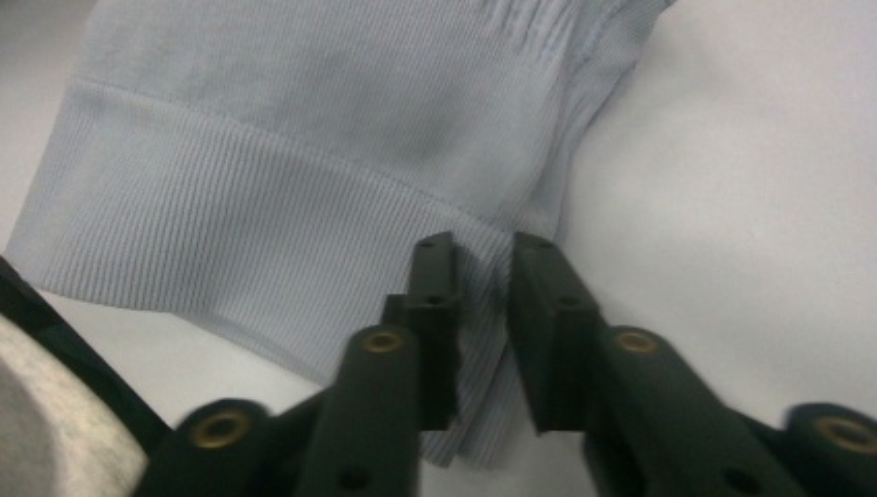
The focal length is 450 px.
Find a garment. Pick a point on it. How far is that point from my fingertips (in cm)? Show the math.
Where the fingertips would meet: at (473, 274), depth ≈ 11.2 cm
Garment: at (311, 156), depth ≈ 9.3 cm
Forward = object depth − fingertip depth = 9.3 − 11.2 = -1.9 cm
Right of the fingertips ≈ -3.5 cm
Down from the fingertips ≈ -2.6 cm
Total distance = √(forward² + right² + down²) = √((-1.9)² + (-3.5)² + (-2.6)²) = 4.8 cm
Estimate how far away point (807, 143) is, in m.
0.139
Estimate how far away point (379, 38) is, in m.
0.093
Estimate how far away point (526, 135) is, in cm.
10.1
